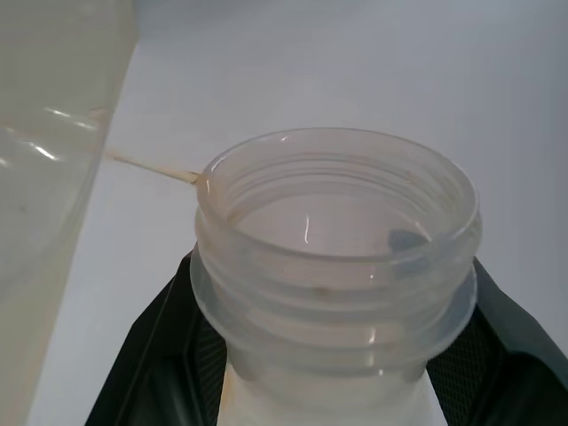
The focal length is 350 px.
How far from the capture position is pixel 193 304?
0.065 metres

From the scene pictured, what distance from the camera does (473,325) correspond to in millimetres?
65

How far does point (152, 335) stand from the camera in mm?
61

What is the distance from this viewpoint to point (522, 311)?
6.5 centimetres

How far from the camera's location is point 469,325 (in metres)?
0.066

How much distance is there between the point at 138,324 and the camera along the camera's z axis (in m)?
0.064

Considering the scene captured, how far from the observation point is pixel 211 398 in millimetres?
67

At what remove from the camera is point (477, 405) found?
63 mm
